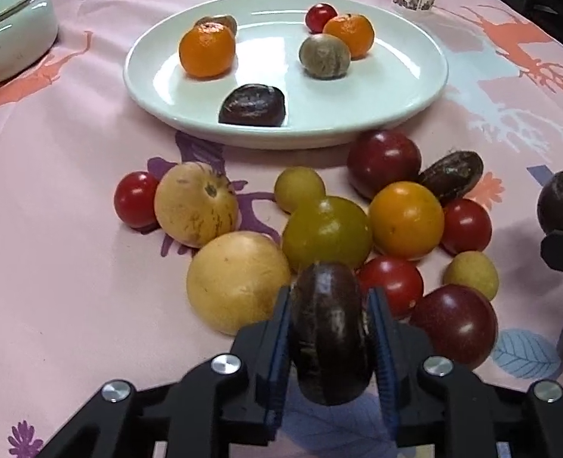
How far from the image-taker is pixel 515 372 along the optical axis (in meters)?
0.138

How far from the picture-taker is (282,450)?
0.418 feet

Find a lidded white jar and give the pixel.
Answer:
[8,36]

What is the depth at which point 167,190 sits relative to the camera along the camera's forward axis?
0.163 meters

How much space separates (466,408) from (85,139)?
26.9 cm

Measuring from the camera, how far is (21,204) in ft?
0.653

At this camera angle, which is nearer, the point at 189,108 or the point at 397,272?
the point at 397,272

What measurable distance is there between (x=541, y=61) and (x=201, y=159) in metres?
0.380

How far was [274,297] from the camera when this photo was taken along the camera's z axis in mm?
142

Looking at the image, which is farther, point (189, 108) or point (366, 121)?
point (189, 108)

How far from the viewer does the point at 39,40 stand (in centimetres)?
31.2

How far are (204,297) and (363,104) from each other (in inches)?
7.13

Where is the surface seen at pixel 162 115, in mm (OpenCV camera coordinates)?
(-70, -63, 197)

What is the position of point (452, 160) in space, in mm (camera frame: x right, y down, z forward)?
(88, -35, 172)

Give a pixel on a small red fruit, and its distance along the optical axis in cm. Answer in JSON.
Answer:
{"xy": [320, 16], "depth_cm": 30.8}

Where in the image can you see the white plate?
(389, 105)

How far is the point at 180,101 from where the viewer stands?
0.250 metres

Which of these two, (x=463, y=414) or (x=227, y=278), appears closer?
(x=463, y=414)

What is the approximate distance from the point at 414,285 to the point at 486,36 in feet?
1.202

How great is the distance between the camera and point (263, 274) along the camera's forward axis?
0.471ft

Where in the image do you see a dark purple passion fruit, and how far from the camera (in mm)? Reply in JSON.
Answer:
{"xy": [328, 337], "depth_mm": 97}
